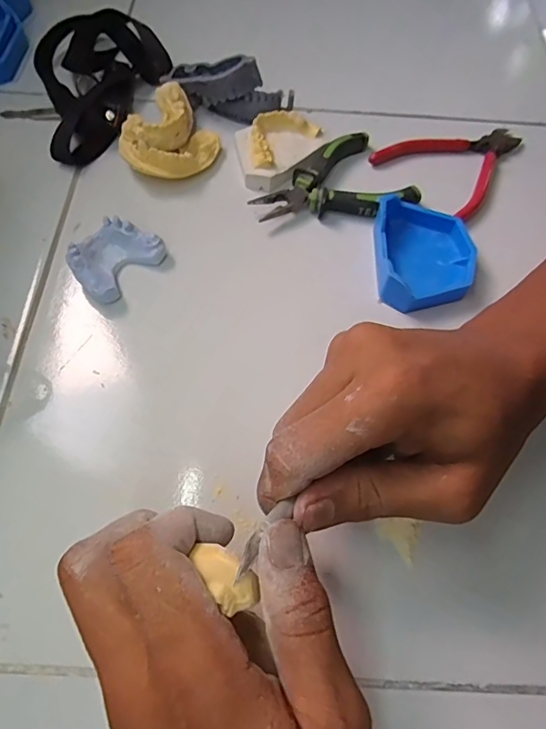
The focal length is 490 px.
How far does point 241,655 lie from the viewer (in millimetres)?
161

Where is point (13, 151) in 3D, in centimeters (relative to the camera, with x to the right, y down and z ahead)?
(-19.8, -16.2, 37.5)

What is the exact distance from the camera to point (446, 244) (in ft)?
1.120

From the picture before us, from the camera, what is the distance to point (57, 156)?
1.181ft

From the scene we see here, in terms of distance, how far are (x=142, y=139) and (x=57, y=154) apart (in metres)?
0.069

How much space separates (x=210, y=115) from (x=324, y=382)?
0.287 m

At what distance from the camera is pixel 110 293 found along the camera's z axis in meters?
0.305

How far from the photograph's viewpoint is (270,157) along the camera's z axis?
353 mm

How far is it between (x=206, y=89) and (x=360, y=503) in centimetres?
33.1

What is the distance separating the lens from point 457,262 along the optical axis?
33.2cm

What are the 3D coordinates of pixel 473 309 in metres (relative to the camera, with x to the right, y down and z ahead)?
(0.131, -0.036, 0.321)

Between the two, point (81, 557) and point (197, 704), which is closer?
point (197, 704)

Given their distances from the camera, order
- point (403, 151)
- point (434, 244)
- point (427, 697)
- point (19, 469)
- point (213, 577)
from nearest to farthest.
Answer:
point (213, 577) → point (427, 697) → point (19, 469) → point (434, 244) → point (403, 151)

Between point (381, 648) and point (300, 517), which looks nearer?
point (300, 517)

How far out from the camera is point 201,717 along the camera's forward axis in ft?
0.489

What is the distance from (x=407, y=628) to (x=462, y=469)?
0.099 m

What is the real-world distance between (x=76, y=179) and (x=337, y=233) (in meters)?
0.197

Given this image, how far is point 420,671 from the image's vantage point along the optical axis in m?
0.230

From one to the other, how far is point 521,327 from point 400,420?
104 mm

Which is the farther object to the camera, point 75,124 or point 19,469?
point 75,124

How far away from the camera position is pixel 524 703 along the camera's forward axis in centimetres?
22.3

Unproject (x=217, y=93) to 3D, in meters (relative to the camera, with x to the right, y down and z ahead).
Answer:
(-0.043, -0.207, 0.376)

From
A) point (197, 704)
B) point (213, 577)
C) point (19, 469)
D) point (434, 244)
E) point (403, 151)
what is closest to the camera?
point (197, 704)
